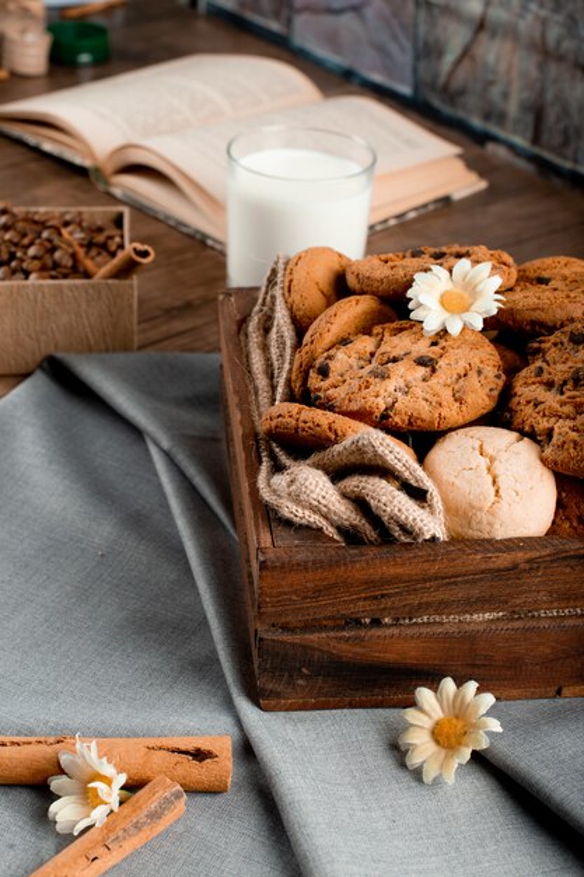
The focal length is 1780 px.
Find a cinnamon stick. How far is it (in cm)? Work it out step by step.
Pixel: (119, 832)
Endpoints: (31, 876), (182, 790)
Span in pixels = sqrt((182 - 31)^2 + (876 - 790)^2) = 174 px
Actual span ≈ 6.0 cm
Distance from the camera = focal length * actual span / span in pixels = 1780 * 6.0 / 174 = 61.4 cm
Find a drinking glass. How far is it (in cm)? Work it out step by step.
Pixel: (294, 196)
Endpoints: (227, 244), (367, 144)
Span in pixels = sqrt((367 - 227)^2 + (244 - 144)^2) = 172 px
Actual span ≈ 8.5 cm
Distance from the camera = focal length * actual span / span in pixels = 1780 * 8.5 / 172 = 88.0 cm
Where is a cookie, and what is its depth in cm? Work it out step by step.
Pixel: (409, 378)
Endpoints: (308, 380), (503, 376)
Span in pixels = sqrt((503 - 308)^2 + (380 - 376)^2) = 195 px
Actual span ≈ 7.3 cm
Distance from the camera = focal length * actual span / span in pixels = 1780 * 7.3 / 195 = 66.6 cm
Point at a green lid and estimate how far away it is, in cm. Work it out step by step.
Pixel: (79, 42)
Endpoints: (53, 41), (108, 45)
Span in pixels = sqrt((108 - 53)^2 + (45 - 41)^2) = 55 px
Actual span ≈ 3.8 cm
Distance from the camera = focal length * actual span / span in pixels = 1780 * 3.8 / 55 = 123.0 cm
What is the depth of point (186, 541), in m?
0.737
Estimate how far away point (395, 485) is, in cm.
64.3
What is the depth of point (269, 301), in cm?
75.1
